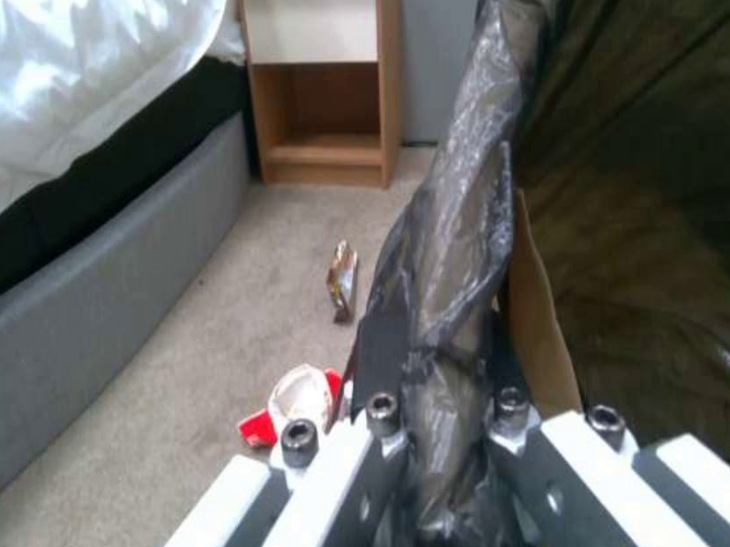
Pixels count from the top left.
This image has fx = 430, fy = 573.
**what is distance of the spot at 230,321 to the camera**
about 88.2 cm

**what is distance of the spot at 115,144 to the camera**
about 77.0 cm

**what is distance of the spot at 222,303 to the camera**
about 92.6 cm

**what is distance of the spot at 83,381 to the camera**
about 71.1 cm

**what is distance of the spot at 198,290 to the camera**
about 95.8 cm

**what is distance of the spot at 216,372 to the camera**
about 78.1 cm

